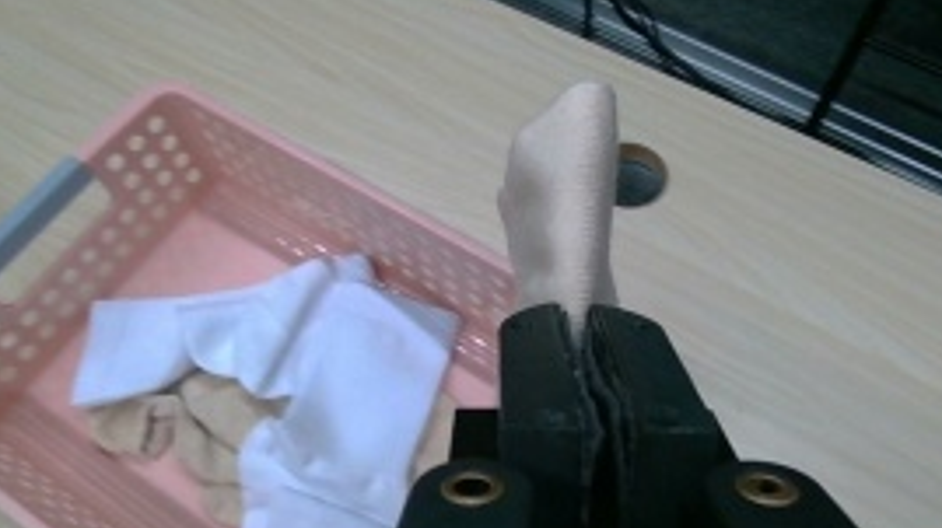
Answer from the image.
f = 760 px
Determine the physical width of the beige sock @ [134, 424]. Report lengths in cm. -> I'd estimate 3.0 centimetres.
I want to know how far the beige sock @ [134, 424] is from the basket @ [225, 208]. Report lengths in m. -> roughly 0.144 metres
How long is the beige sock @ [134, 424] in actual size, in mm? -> Around 44 millimetres, longest side.
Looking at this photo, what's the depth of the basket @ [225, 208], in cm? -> 46.7 centimetres or so.
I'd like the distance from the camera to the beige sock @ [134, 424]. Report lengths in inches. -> The camera is 15.7 inches from the beige sock @ [134, 424].
